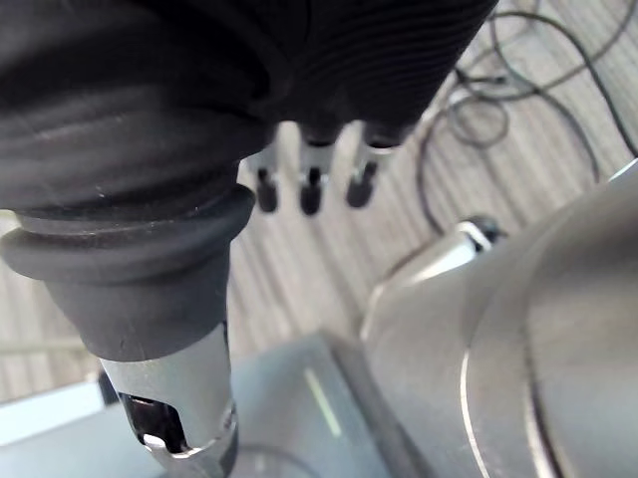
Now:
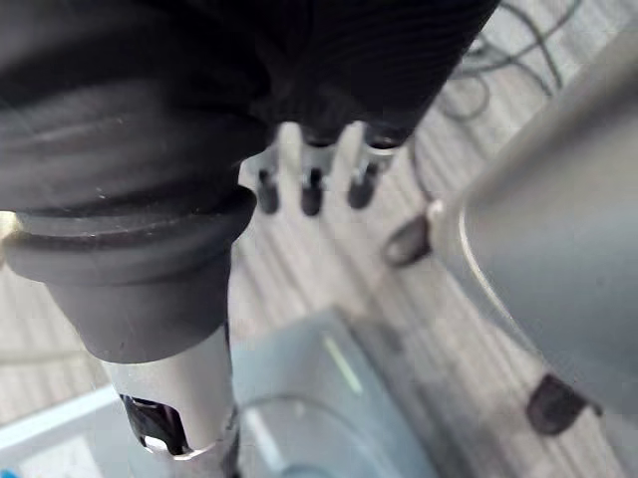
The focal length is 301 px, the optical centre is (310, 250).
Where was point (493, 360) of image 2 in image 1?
hidden
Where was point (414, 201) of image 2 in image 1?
[420, 227]
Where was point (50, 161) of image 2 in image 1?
on the gripper
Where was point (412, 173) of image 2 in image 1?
[419, 194]
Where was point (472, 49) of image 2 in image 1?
[493, 75]
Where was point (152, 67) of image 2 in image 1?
on the gripper
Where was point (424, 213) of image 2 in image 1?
[429, 241]
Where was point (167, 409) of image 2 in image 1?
on the gripper
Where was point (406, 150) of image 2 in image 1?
[416, 172]
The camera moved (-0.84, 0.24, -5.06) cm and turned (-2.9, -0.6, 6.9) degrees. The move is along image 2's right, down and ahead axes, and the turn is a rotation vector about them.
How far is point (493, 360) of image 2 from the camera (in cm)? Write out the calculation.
Match in image 1: hidden, so can't triangulate
Depth ≈ 55.7 cm
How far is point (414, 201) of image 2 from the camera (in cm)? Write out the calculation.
Match in image 1: (420, 227)
Lens distortion: small
With the camera's turn undone = (420, 227) rotated by (2.9, 0.6, -6.9) degrees = (420, 198)
Disparity in x = 420 − 414 = 6 px, too small to triangulate
Depth ≈ 59.8 cm
